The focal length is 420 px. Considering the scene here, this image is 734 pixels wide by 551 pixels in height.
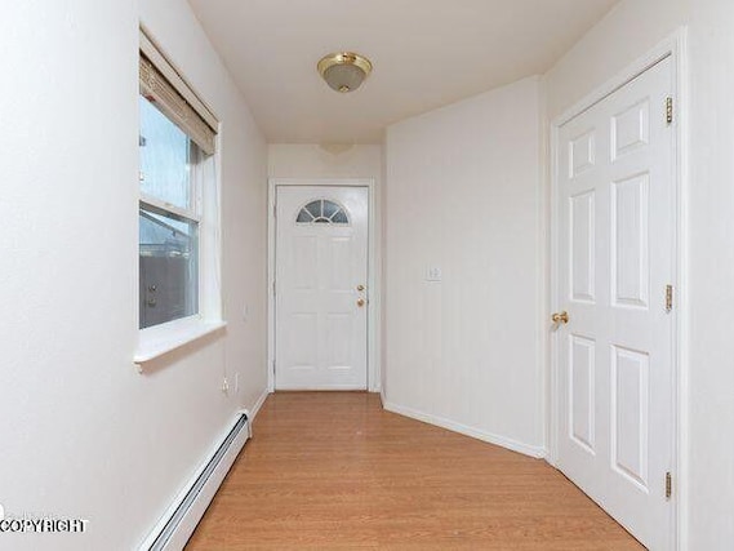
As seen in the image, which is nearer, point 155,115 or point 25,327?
point 25,327

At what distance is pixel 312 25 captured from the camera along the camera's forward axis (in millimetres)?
2003

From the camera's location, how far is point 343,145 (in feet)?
12.8

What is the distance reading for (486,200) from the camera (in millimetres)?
2761

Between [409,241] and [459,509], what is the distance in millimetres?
1861

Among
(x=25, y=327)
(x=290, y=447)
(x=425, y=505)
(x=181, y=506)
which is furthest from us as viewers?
(x=290, y=447)

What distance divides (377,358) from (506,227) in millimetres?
1847

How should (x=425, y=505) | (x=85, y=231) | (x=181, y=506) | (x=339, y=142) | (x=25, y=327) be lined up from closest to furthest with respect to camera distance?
(x=25, y=327) < (x=85, y=231) < (x=181, y=506) < (x=425, y=505) < (x=339, y=142)

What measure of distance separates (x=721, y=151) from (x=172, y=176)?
7.06ft

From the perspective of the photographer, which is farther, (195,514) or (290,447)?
(290,447)

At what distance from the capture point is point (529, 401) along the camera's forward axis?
2548 mm

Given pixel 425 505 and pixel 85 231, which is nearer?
pixel 85 231

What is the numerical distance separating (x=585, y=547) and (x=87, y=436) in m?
1.86

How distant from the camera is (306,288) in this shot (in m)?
3.91

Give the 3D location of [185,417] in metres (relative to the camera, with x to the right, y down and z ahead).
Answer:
(-0.79, 0.61, 1.78)

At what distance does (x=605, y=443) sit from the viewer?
1963 millimetres

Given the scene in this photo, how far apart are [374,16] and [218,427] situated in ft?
7.31

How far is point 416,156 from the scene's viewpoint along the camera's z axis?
3194 mm

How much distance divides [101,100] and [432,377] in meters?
2.59

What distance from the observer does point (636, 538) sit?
176cm

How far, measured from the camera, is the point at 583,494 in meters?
2.10

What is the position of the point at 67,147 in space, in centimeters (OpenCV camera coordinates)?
(-75, -32, 103)

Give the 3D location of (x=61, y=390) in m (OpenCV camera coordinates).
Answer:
(-0.74, 0.28, 0.99)
